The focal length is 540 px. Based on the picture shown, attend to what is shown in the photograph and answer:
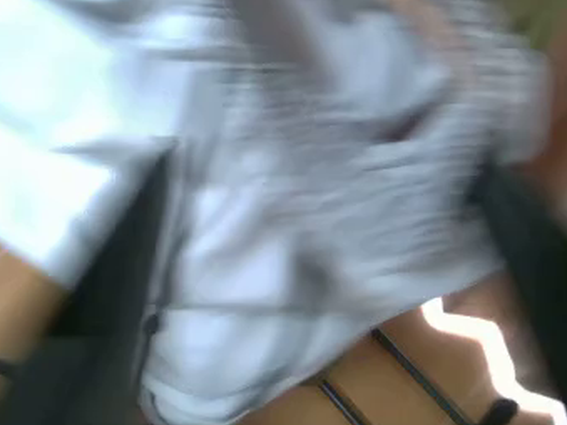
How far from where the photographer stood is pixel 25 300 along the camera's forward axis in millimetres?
1056

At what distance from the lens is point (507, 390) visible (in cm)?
108.9

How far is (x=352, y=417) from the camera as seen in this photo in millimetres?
1040

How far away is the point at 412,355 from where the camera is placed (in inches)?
43.66

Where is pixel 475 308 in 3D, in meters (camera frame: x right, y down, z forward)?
(0.402, 0.201, 1.147)

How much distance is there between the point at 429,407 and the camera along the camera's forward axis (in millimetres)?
1067

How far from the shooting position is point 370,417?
3.430 ft

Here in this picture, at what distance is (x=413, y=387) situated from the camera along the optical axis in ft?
3.54

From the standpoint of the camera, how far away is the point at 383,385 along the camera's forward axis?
1.07 metres

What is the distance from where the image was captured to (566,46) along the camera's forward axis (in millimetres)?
650
